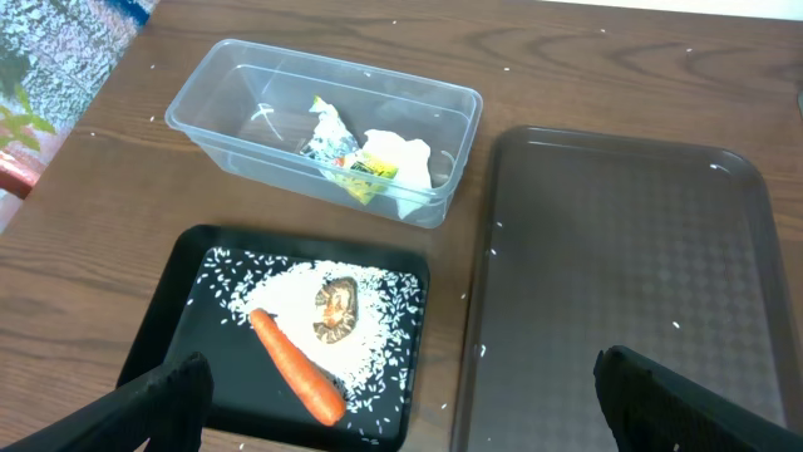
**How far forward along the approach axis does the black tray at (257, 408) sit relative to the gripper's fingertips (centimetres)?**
Approximately 19.7 cm.

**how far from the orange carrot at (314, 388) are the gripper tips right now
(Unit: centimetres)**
30.4 cm away.

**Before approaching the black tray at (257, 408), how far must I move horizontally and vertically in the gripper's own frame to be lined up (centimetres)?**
Shift 13.9 cm left and 25.2 cm down.

